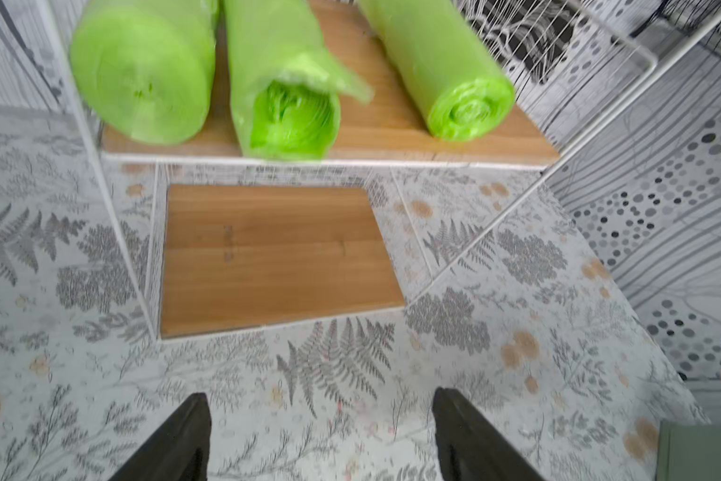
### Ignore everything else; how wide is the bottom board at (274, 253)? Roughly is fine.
18 centimetres

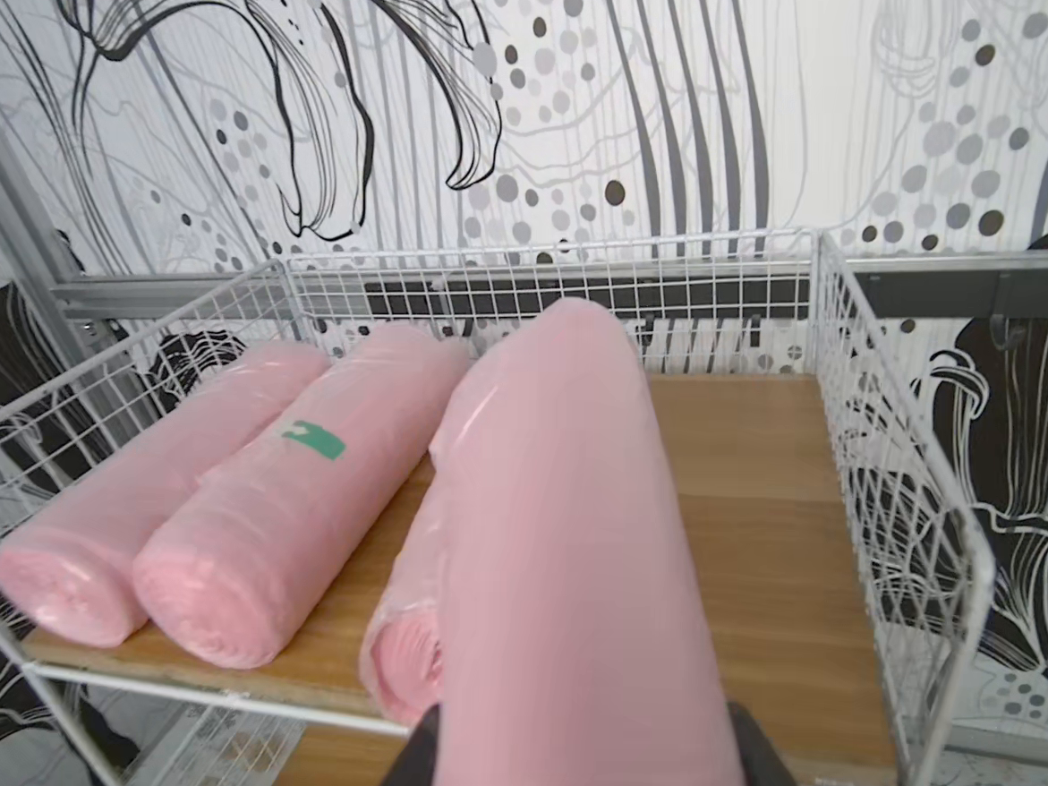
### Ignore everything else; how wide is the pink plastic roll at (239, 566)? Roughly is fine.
5 centimetres

